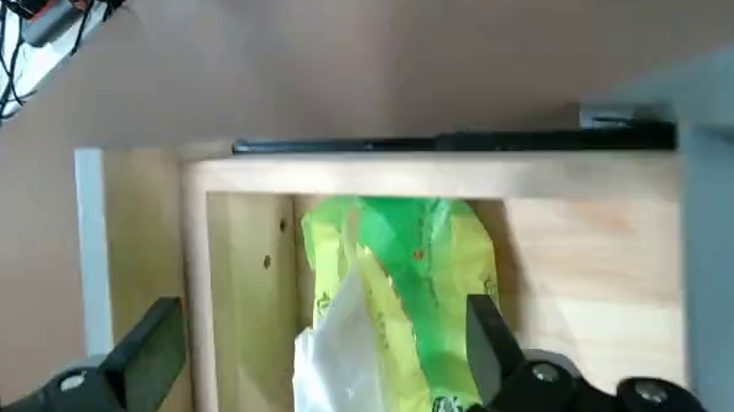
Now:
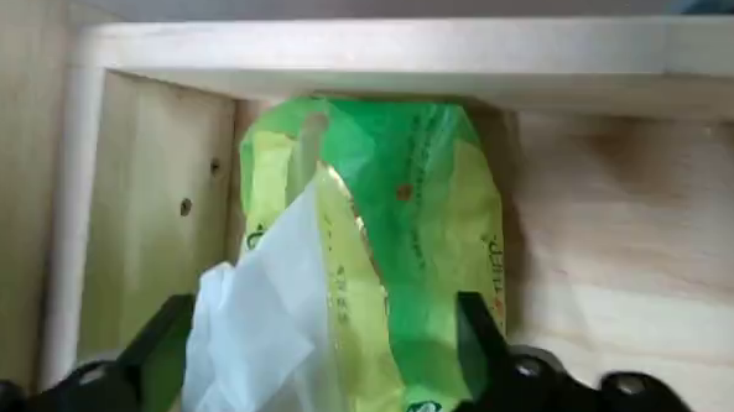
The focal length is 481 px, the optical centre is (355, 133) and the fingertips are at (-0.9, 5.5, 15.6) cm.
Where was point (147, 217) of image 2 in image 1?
[244, 277]
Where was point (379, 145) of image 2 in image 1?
[397, 226]
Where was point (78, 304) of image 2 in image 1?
[212, 348]
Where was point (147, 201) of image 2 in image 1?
[242, 266]
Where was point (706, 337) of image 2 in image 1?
[657, 331]
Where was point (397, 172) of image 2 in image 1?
[413, 242]
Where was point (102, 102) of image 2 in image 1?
[207, 215]
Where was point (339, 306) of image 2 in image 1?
[381, 339]
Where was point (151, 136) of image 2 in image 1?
[239, 221]
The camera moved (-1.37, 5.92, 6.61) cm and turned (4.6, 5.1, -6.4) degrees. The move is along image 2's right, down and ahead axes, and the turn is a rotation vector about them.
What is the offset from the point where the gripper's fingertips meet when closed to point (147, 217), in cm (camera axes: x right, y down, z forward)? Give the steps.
In image 1: (244, 277)
Lens distortion: small
With the camera's turn undone = (244, 277) rotated by (-4.6, -5.1, 6.4) degrees = (176, 308)
Disparity in y = 308 - 217 = 91 px
Pixels from centre = 308 - 133 = 175 px
Depth = (focal length * move down - pixels from centre * move ahead) / disparity = (481 * 5.92 - 175 * 6.61) / 91 = (2847.52 - 1156.75) / 91 = 1690.77 / 91 = 18.6 cm
Right of the camera = (x - centre x) * depth / focal length = (147 - 355) * 18.6 / 481 = -8.0 cm
Down from the camera = (y - centre y) * depth / focal length = (217 - 133) * 18.6 / 481 = 3.2 cm
Offset = (right, down, depth) - fingertips = (-8.0, 3.2, 18.6) - (-0.9, 5.5, 15.6) = (-7.1, -2.3, 3.0) cm
Would the fingertips close on that exact spot? no
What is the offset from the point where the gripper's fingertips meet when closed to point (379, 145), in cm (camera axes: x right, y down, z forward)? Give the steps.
In image 1: (397, 226)
Lens distortion: small
With the camera's turn undone = (397, 226) rotated by (-4.6, -5.1, 6.4) degrees = (342, 268)
Disparity in y = 268 - 145 = 123 px
Pixels from centre = 268 - 133 = 135 px
Depth = (focal length * move down - pixels from centre * move ahead) / disparity = (481 * 5.92 - 135 * 6.61) / 123 = (2847.52 - 892.35) / 123 = 1955.17 / 123 = 15.9 cm
Right of the camera = (x - centre x) * depth / focal length = (379 - 355) * 15.9 / 481 = 0.8 cm
Down from the camera = (y - centre y) * depth / focal length = (145 - 133) * 15.9 / 481 = 0.4 cm
Offset = (right, down, depth) - fingertips = (0.8, 0.4, 15.9) - (-0.9, 5.5, 15.6) = (1.7, -5.1, 0.3) cm
Would the fingertips close on that exact spot? no
